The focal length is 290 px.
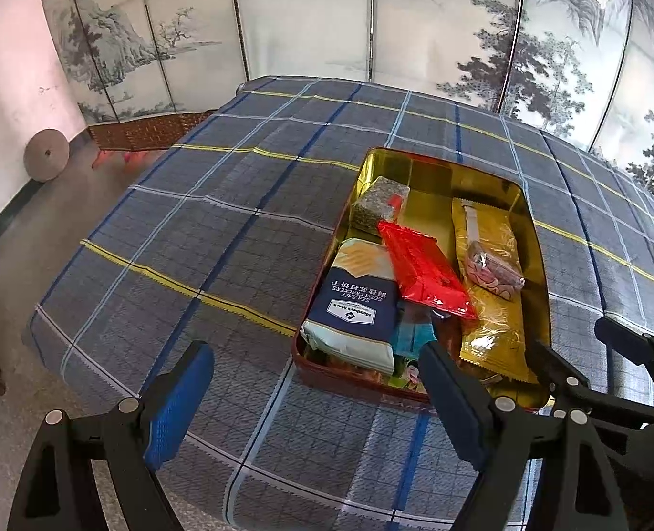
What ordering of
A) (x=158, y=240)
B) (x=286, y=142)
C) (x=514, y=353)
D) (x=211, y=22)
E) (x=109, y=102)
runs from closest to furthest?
(x=514, y=353), (x=158, y=240), (x=286, y=142), (x=211, y=22), (x=109, y=102)

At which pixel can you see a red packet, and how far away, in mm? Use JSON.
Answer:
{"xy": [427, 270], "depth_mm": 204}

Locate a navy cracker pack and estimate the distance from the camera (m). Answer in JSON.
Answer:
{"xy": [356, 308], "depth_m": 0.185}

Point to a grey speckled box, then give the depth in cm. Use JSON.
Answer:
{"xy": [379, 203], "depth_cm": 26.7}

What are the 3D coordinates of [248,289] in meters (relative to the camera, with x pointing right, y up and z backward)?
(-0.067, -0.021, -0.246)

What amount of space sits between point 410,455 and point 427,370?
0.373ft

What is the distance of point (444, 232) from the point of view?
0.926ft

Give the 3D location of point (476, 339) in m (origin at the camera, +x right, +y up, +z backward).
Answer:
(0.102, -0.050, -0.177)

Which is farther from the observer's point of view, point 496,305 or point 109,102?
point 109,102

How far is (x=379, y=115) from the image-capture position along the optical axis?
0.447 m

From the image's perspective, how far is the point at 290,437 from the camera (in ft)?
0.568

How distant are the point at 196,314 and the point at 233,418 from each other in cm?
9.5

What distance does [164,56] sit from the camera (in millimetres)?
957

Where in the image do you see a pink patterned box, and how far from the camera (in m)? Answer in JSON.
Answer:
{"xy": [496, 270], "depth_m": 0.199}

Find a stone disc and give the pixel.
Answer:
[46,155]

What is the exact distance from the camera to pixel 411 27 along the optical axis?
0.722 m

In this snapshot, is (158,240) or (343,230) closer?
(343,230)

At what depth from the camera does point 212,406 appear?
18.3 cm

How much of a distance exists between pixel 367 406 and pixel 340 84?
1.987 feet

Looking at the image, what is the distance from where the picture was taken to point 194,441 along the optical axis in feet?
0.541

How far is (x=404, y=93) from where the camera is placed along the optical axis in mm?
522

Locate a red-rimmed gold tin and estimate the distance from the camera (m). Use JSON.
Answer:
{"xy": [534, 247], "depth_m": 0.216}
